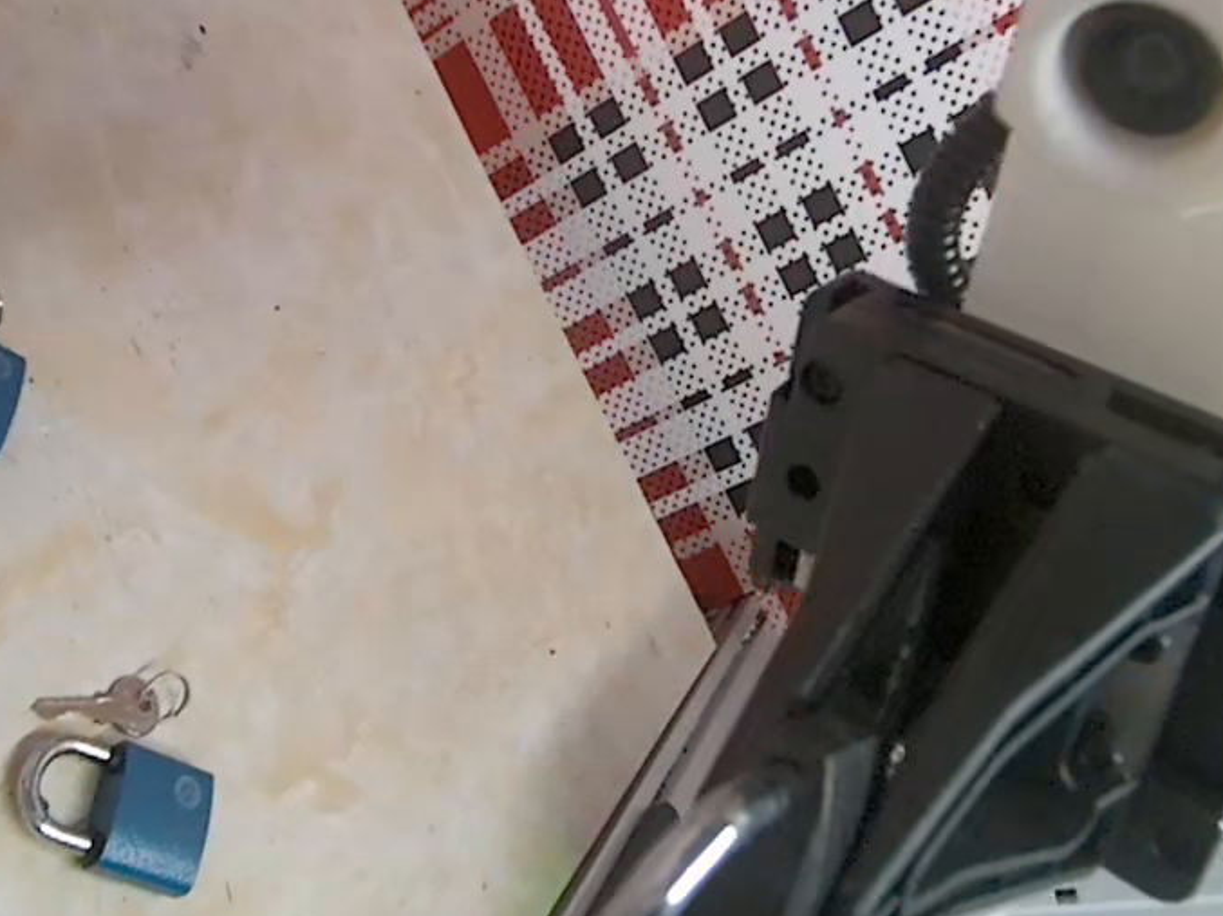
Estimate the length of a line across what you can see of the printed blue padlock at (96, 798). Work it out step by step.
Actual size ≈ 6.1 cm
Edges: (20, 770), (206, 839)
Apparent size = √((206 - 20)² + (839 - 770)²) = 198 px
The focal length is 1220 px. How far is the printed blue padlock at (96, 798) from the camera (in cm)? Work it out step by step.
Depth = focal length · actual size / apparent size = 1220 · 6.1 / 198 = 37.6 cm
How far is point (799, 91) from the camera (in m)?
0.739
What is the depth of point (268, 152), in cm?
57.7
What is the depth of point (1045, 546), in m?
0.167
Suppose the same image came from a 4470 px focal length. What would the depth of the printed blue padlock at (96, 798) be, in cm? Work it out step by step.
Depth = focal length · actual size / apparent size = 4470 · 6.1 / 198 = 137.7 cm
